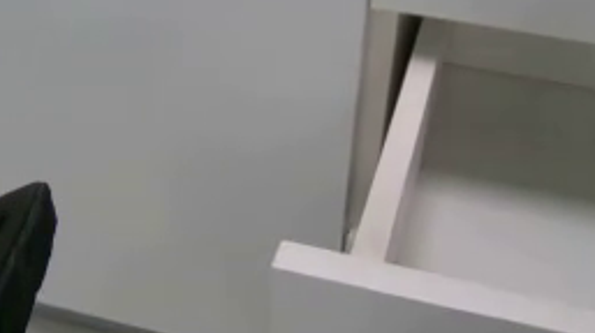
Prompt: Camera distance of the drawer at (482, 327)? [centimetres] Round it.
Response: 33 centimeters.

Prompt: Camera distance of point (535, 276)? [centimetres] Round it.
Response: 56 centimeters.

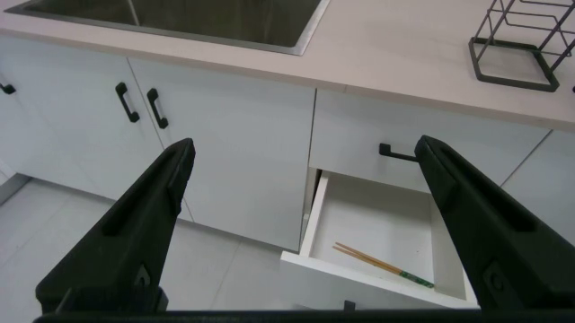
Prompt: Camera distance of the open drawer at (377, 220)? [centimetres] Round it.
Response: 78 centimeters.

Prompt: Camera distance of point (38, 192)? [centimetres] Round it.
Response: 120 centimeters.

